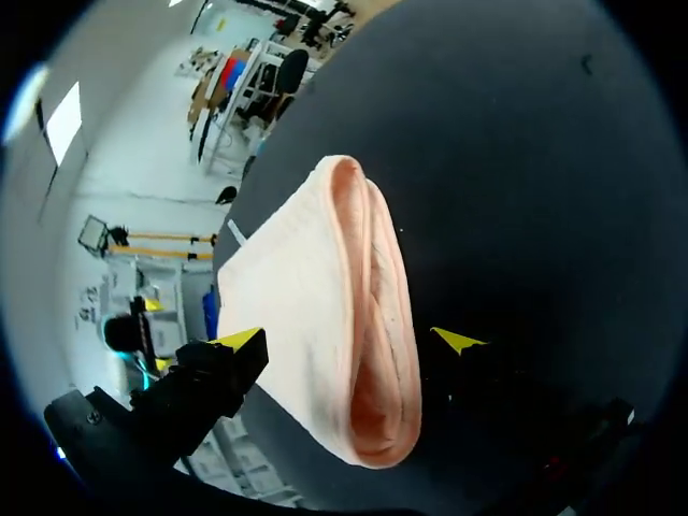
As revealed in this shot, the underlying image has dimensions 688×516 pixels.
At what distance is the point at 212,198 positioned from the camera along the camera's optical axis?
6.496ft

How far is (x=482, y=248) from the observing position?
88mm

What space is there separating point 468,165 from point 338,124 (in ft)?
0.407

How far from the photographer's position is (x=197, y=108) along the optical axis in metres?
1.656

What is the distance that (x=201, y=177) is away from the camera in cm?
193.7

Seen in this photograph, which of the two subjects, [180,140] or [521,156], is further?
[180,140]

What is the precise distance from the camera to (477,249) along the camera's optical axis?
0.295ft

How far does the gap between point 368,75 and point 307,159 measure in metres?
0.100

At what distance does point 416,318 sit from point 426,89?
0.137 meters

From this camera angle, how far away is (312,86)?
8.36 inches

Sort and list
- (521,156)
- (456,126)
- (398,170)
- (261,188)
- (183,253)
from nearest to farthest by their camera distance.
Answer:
(521,156), (456,126), (398,170), (261,188), (183,253)

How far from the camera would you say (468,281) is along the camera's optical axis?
0.093 metres

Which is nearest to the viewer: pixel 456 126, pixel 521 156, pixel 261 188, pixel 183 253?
pixel 521 156

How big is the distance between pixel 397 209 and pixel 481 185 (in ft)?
0.166

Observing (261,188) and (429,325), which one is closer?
(429,325)

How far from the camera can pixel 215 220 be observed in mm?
1965

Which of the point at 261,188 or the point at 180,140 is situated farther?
the point at 180,140

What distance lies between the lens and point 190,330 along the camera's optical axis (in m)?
1.506

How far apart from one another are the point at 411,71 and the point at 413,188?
9.0 centimetres

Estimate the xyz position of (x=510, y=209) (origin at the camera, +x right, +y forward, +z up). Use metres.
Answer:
(0.069, 0.078, 0.020)

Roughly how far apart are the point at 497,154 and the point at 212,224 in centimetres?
235.4

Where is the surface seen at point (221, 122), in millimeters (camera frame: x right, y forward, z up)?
(-964, 1296, 1012)

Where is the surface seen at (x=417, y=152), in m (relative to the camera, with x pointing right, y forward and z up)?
(0.038, 0.114, 0.058)
